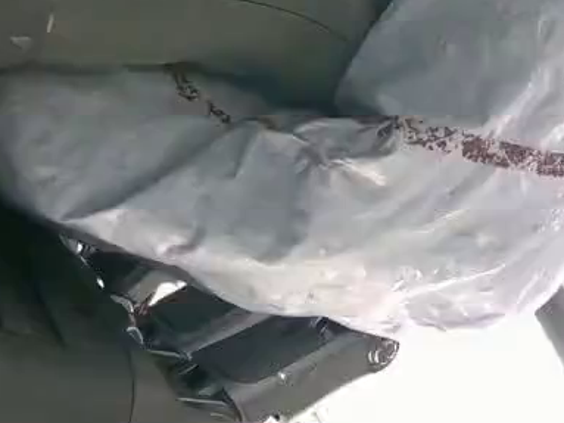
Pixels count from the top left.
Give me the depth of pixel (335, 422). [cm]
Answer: 351.2 cm
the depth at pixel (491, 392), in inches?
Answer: 120.9 in
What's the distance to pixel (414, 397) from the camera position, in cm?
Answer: 326.8 cm
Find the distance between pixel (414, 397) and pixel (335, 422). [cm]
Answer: 49.5 cm
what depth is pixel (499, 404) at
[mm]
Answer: 3058 mm
